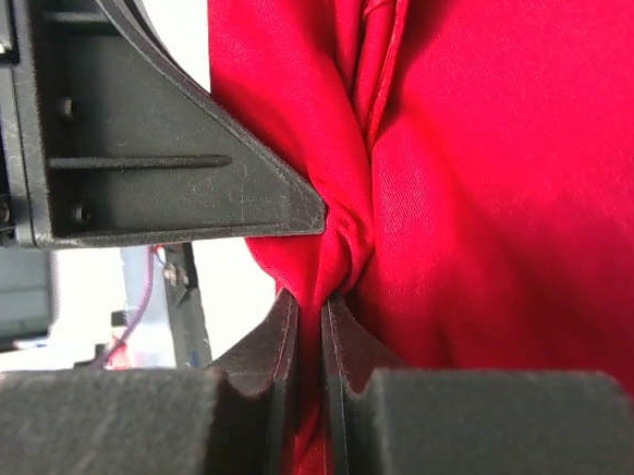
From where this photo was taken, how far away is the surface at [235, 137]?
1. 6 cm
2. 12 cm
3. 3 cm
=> 2
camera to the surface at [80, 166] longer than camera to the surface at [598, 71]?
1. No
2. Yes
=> 2
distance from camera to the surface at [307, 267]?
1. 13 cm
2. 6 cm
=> 1
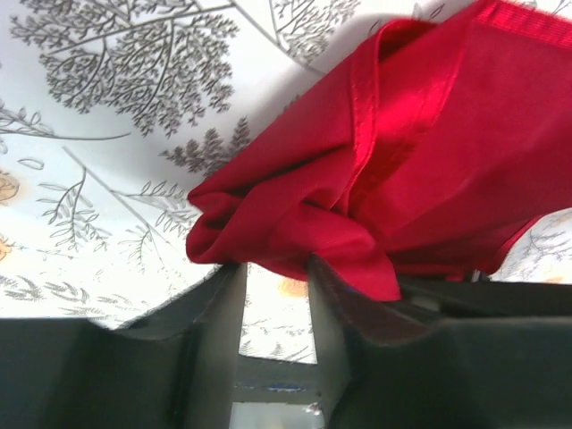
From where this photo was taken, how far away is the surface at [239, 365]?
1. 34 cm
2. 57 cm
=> 1
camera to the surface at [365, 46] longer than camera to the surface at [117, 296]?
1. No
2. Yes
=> 1
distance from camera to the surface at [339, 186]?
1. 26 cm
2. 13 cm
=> 2
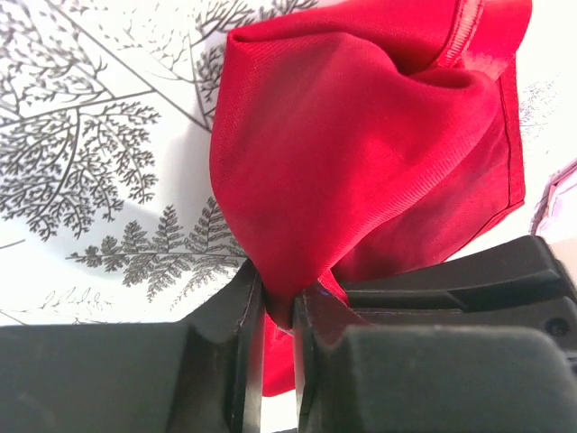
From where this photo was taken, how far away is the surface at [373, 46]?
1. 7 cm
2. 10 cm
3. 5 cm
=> 2
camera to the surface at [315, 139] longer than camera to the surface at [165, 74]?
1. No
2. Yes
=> 2
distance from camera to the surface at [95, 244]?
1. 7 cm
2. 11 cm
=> 2
